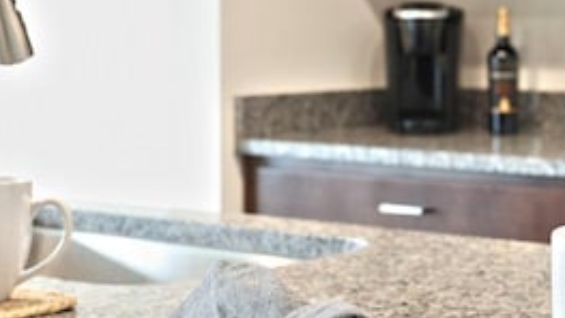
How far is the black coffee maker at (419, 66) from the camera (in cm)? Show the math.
Opposite edges: (423, 0), (423, 133)
True size ≈ 32.8 cm
Size in pixels = 133 - 0 = 133 px
Focal length ≈ 1490 px
Distance from the camera = focal length · true size / size in pixels = 1490 · 32.8 / 133 = 367.5 cm
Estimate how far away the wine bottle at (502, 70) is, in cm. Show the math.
Opposite edges: (502, 7), (502, 135)
True size ≈ 31.2 cm
Size in pixels = 135 - 7 = 128 px
Distance from the camera = focal length · true size / size in pixels = 1490 · 31.2 / 128 = 363.2 cm
